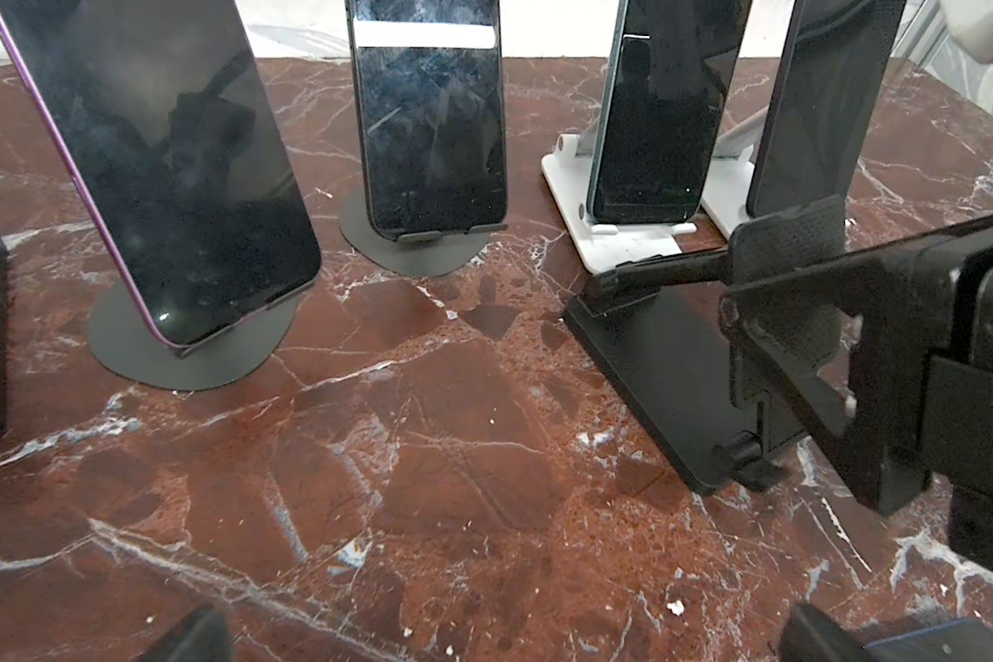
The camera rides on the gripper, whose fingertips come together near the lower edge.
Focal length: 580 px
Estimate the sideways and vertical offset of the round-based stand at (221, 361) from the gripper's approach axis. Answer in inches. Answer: Go 4.9 in left and 1.8 in down.
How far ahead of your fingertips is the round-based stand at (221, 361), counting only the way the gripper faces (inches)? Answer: 6.1 in.
